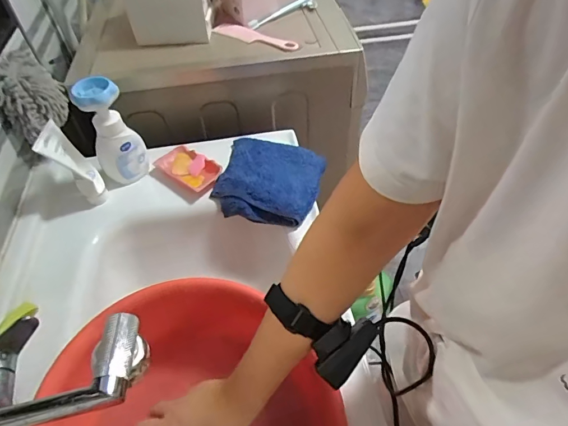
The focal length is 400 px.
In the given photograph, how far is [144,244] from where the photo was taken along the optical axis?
71.5 centimetres

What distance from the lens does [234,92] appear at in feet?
2.757

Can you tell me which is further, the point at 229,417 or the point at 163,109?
the point at 163,109

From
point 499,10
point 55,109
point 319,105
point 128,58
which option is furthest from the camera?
point 319,105

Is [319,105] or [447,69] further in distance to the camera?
[319,105]

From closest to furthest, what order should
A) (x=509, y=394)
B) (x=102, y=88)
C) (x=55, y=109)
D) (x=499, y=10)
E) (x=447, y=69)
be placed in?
1. (x=499, y=10)
2. (x=447, y=69)
3. (x=509, y=394)
4. (x=102, y=88)
5. (x=55, y=109)

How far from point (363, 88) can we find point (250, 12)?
1.025 ft

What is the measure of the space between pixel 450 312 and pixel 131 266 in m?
0.576

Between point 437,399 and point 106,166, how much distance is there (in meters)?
0.603

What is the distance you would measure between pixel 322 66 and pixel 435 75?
0.638m

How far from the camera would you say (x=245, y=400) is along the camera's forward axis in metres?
0.383

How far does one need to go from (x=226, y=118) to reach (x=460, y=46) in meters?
0.723

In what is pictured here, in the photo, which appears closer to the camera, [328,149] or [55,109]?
[55,109]

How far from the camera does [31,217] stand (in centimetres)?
66.4

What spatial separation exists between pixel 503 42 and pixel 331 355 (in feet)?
0.945

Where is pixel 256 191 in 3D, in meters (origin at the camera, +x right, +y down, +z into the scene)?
(-0.048, -0.037, 0.699)

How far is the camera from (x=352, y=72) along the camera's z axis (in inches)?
33.95

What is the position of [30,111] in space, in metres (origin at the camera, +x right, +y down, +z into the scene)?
(-0.414, -0.166, 0.656)

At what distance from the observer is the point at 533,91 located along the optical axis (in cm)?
20.6

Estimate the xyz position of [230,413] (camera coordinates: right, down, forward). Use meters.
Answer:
(-0.052, 0.193, 0.384)

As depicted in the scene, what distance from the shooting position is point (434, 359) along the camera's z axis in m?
0.406

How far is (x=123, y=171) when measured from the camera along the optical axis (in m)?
0.717

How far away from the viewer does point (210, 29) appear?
0.847m
